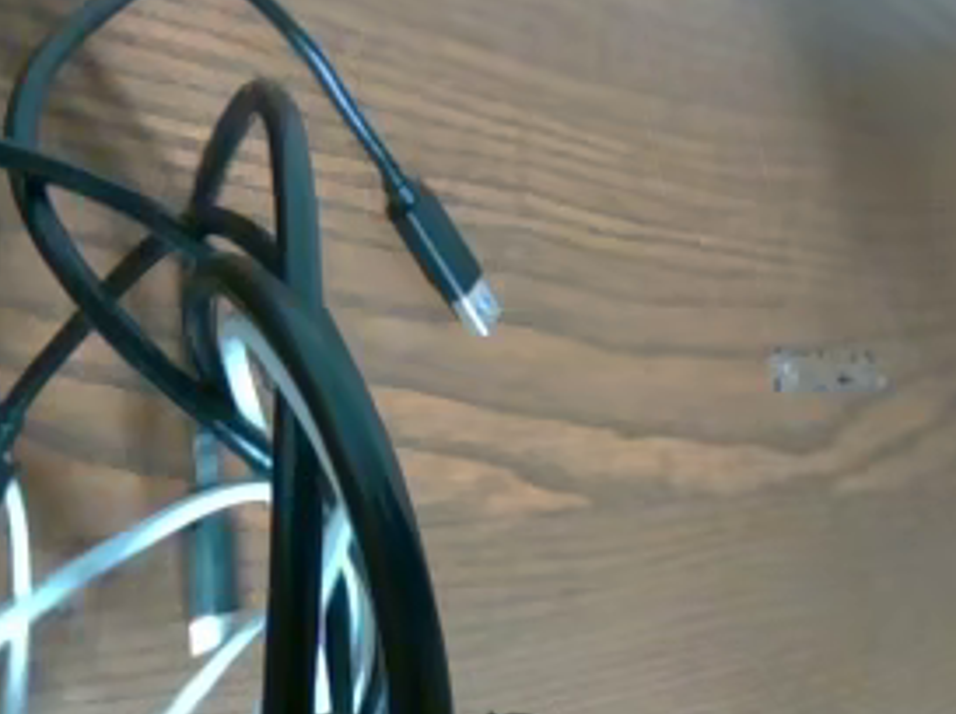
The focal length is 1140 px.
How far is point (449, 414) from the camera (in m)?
0.309
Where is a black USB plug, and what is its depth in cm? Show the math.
Location: (446, 260)
Edges: (400, 186), (489, 329)
Span in the image = √((489 - 400)² + (329 - 186)²) = 168 px
Physical span ≈ 4.8 cm
Distance = focal length × physical span / span in the image = 1140 × 4.8 / 168 = 32.6 cm
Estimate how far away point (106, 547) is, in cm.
24.3
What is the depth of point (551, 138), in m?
0.337
